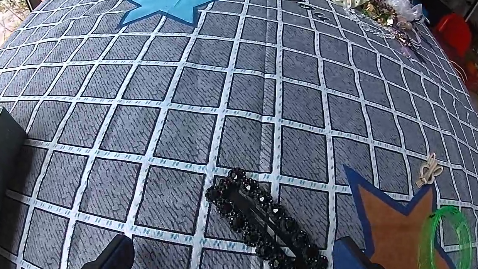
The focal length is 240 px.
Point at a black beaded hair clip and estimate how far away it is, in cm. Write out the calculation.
Position in the image: (239, 198)
Edges: (251, 246), (285, 212)
Span in the image = √((285 - 251)² + (246 - 212)²) = 48 px
Real span ≈ 2.7 cm
Depth = focal length · real span / span in the image = 240 · 2.7 / 48 = 13.5 cm
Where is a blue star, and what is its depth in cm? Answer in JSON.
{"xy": [176, 1], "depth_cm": 22.0}
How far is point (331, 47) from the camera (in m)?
0.209
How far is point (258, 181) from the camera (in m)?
0.141
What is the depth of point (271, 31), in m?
0.205
